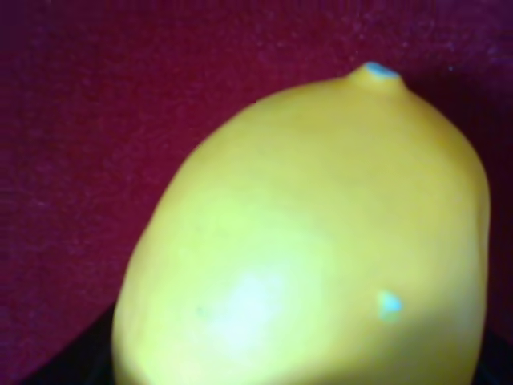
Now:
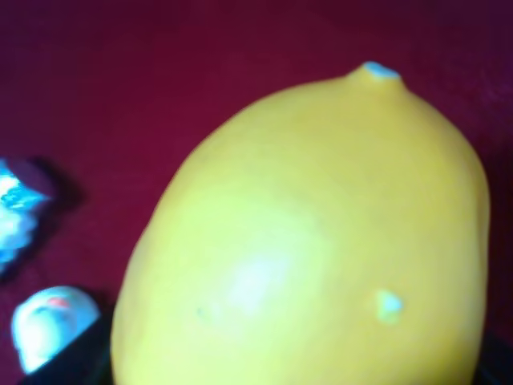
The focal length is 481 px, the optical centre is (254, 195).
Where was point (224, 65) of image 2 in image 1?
out of view
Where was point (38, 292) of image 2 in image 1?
out of view
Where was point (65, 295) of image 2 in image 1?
out of view
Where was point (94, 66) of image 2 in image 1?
out of view
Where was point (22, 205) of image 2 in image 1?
out of view
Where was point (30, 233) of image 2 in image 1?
out of view
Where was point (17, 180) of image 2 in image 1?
out of view
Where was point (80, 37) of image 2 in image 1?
out of view
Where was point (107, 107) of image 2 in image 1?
out of view
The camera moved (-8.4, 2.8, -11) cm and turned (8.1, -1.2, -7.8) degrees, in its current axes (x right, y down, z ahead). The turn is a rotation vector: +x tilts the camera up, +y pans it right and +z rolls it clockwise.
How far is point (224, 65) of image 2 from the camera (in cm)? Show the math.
Same point in image 1: out of view, so can't triangulate
Depth by eye ≈ 24.2 cm
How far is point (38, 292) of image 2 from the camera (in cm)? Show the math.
Same point in image 1: out of view, so can't triangulate
Depth by eye ≈ 27.6 cm
